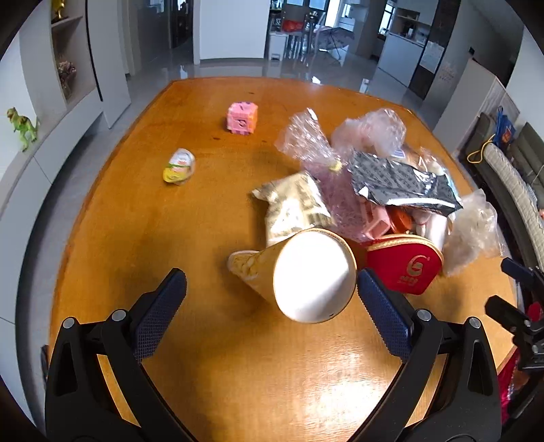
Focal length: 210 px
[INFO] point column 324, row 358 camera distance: 6.1 in
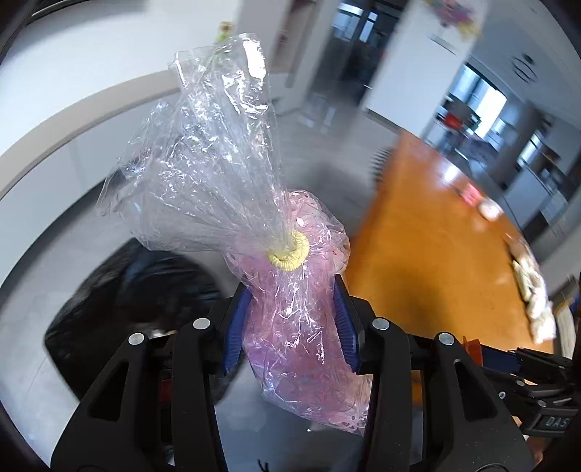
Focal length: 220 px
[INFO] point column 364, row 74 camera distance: 130.3 in
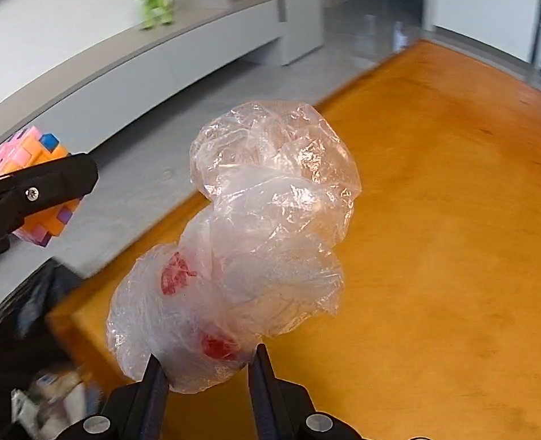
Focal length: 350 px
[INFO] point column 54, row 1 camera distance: 30.3 in
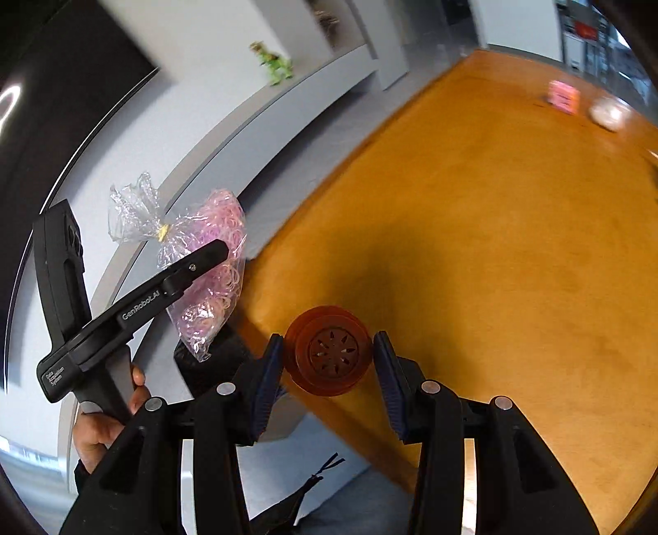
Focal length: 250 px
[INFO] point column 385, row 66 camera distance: 42.1 in
